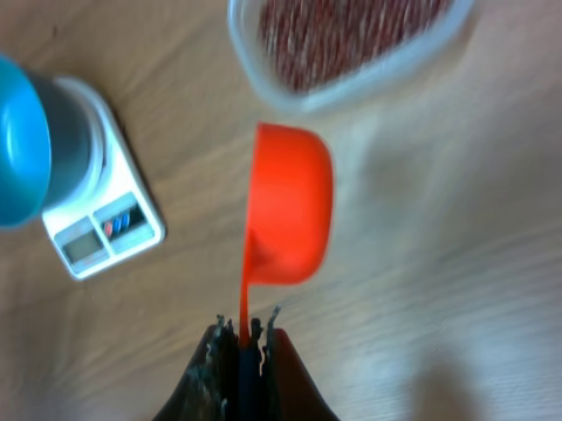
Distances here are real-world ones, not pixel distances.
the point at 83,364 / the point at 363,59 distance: 0.506 m
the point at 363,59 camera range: 0.281 m
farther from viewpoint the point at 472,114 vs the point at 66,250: The point at 66,250
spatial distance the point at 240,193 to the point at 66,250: 0.241 m
